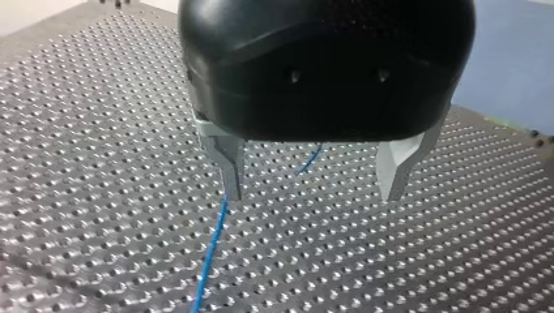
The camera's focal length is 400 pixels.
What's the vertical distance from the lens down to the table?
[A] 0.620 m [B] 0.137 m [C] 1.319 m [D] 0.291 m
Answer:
D
